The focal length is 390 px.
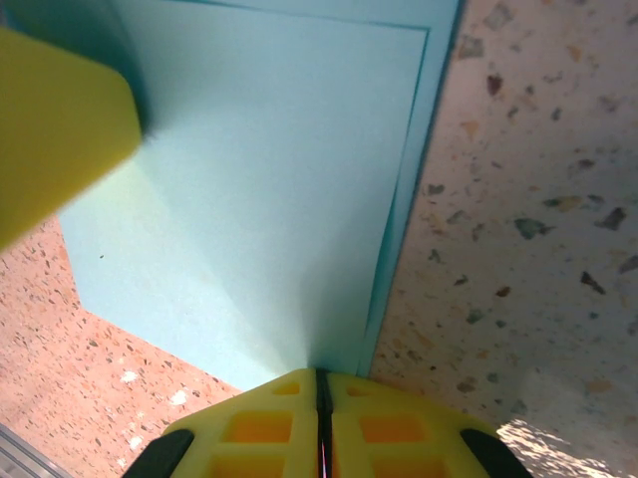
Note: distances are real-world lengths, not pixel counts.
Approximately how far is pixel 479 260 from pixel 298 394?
0.137 ft

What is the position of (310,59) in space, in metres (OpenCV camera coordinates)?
(-0.002, -0.028, 0.060)

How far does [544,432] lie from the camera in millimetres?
71

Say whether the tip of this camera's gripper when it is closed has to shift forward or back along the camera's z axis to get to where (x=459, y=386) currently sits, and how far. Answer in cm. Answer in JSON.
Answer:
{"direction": "back", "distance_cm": 1.8}

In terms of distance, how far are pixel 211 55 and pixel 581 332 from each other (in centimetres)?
7.6

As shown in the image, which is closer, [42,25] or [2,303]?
[42,25]

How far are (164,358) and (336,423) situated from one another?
7.4 centimetres

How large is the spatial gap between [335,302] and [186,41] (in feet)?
0.18

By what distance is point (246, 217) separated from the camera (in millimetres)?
80

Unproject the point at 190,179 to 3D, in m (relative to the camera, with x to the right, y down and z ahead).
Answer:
(-0.027, -0.013, 0.082)

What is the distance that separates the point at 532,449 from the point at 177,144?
3.62 inches

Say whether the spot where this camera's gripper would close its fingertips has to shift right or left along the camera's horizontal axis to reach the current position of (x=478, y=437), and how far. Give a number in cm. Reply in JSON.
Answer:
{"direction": "right", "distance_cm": 2.3}

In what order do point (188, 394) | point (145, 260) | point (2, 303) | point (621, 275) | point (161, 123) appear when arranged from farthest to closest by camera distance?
1. point (2, 303)
2. point (188, 394)
3. point (145, 260)
4. point (161, 123)
5. point (621, 275)

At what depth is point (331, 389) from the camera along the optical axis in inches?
2.99

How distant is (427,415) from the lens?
6.6 centimetres

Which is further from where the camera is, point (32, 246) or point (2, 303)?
point (2, 303)

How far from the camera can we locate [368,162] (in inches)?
2.49

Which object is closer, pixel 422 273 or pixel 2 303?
pixel 422 273

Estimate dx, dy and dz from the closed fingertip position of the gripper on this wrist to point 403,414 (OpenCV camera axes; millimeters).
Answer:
(13, -4, -24)

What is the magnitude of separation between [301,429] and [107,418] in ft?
0.45

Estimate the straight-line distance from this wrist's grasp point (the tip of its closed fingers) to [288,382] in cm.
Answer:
1.6

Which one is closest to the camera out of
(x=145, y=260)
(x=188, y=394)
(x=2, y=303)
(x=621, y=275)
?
(x=621, y=275)

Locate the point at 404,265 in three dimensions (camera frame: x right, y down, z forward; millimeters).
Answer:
(15, 4, 69)

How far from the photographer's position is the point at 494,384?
0.234 ft

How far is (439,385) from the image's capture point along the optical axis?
0.08 metres

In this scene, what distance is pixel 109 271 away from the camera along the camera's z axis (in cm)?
11.1

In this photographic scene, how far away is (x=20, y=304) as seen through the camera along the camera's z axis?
0.485ft
